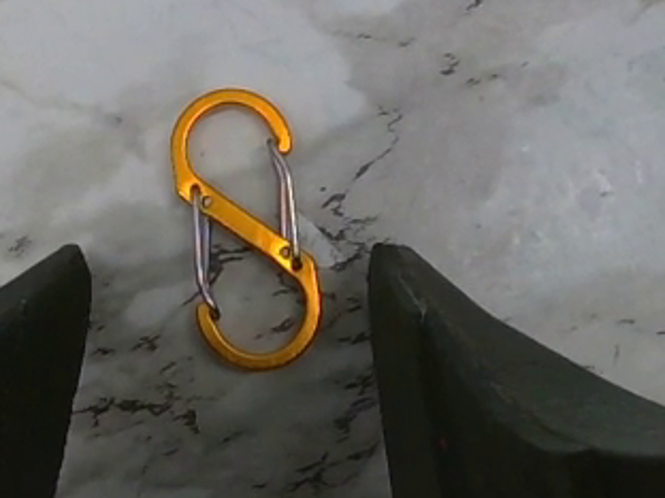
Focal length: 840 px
Q1. How much distance separates the camera from the spot at pixel (20, 245) in m?
A1. approx. 0.151 m

Q2. How far does the spot at pixel (587, 162) sit from the spot at pixel (235, 484) in m?
A2. approx. 0.088 m

Q3. What is the depth value of the spot at pixel (235, 484) in m?
A3. approx. 0.152 m

Q4. How far apart, point to point, are the spot at pixel (344, 228) and the spot at pixel (212, 43) in m?
A4. approx. 0.044 m

Q5. How far away does the spot at pixel (344, 228) sit from the point where this was shot in m?
A5. approx. 0.157 m

Q6. Camera-to-spot at pixel (663, 81) range in m?
A6. approx. 0.165 m

Q7. Distance of the spot at pixel (663, 81) relative to the spot at pixel (20, 245) in m?
A7. approx. 0.127 m

Q8. Can you tell how far the spot at pixel (452, 203) is from the camera in m?
A8. approx. 0.159 m

